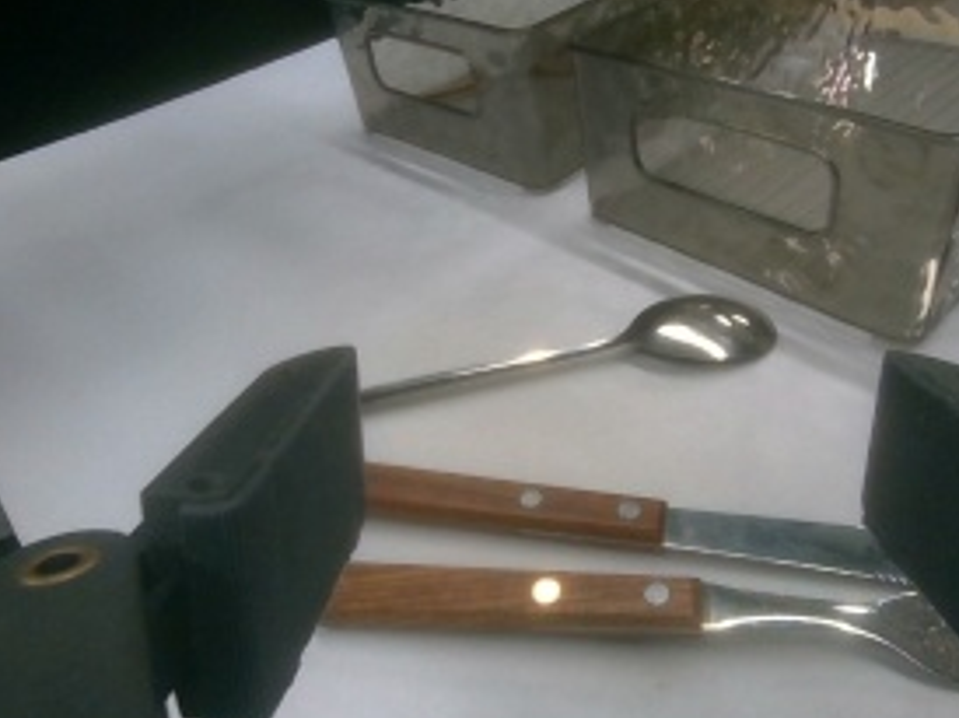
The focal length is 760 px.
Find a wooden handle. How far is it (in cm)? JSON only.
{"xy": [390, 597], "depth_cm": 19.2}
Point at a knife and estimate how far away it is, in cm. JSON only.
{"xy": [477, 502], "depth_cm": 21.3}
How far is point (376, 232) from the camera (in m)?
0.352
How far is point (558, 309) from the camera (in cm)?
29.2
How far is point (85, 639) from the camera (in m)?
0.054
